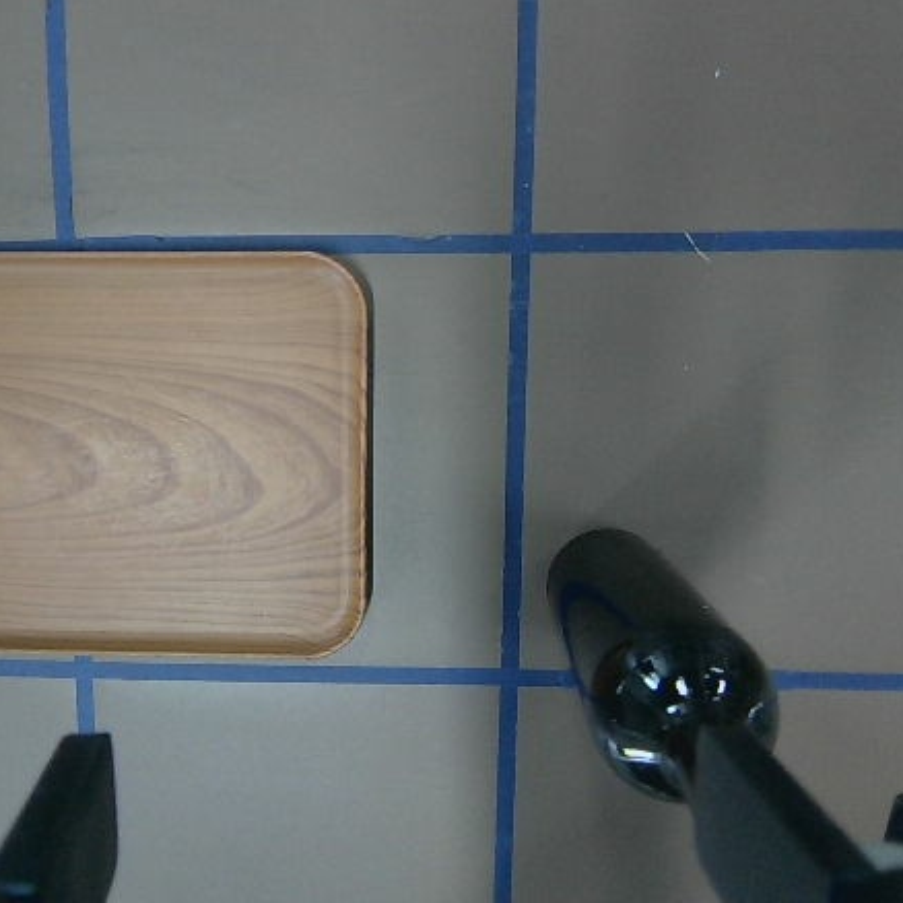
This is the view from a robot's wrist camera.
Laterally, the tray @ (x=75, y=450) lies away from the gripper tips by 0.15 m to the left.
To be level with the tray, the gripper must still advance 0.37 m.
